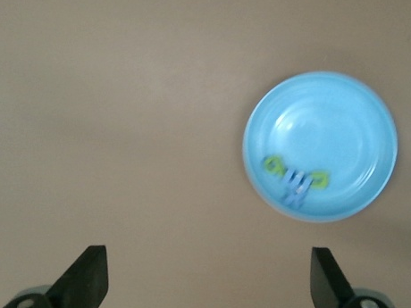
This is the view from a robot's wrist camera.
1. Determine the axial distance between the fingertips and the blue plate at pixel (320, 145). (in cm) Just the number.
32.7
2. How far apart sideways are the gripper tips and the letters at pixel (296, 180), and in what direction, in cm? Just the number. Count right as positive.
10.4
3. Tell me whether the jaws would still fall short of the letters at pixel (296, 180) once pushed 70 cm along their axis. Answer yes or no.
no
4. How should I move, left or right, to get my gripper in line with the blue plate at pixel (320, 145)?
right
